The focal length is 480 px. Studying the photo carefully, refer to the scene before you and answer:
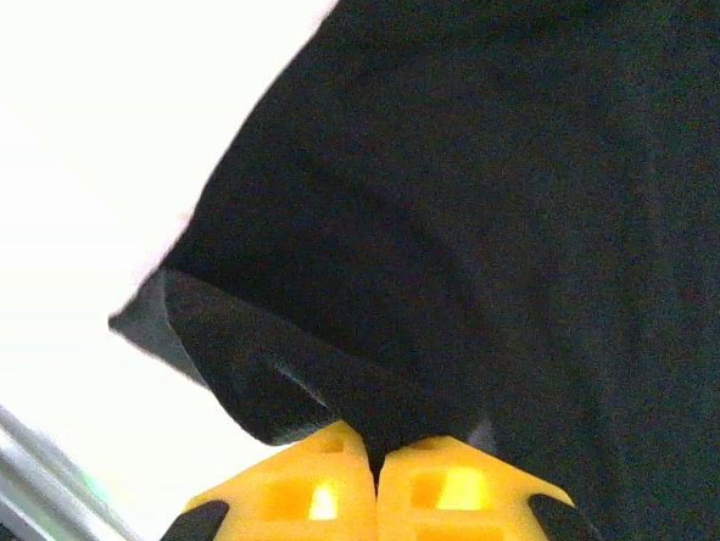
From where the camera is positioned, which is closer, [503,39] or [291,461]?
[291,461]

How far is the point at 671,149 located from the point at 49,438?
1.218 feet

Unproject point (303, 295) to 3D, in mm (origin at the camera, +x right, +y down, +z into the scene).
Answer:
(-29, 13, 246)

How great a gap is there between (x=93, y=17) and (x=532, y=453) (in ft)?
1.052

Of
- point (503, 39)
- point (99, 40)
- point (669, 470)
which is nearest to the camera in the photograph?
point (99, 40)

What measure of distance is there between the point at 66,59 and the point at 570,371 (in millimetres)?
304

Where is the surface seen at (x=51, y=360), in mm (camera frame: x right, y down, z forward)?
(-145, 42, 227)

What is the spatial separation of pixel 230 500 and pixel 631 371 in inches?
11.64

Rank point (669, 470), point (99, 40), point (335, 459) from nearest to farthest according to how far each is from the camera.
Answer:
1. point (335, 459)
2. point (99, 40)
3. point (669, 470)

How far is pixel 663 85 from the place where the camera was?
271 mm

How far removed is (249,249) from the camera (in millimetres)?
237

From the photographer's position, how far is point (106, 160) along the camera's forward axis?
21.9 cm

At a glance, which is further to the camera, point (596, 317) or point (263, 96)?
point (596, 317)

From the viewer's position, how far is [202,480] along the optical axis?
0.251 metres

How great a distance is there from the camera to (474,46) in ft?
0.797

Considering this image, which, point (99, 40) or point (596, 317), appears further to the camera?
point (596, 317)

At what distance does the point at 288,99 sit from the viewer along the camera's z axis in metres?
0.228

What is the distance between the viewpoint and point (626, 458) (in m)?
0.297

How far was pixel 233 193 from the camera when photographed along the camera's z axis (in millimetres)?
230

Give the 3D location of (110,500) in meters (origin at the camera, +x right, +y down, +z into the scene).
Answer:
(-0.127, 0.117, 0.244)

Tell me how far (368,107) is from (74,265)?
157 millimetres

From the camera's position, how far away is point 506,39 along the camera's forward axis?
9.71 inches

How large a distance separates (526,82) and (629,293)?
14.0 cm
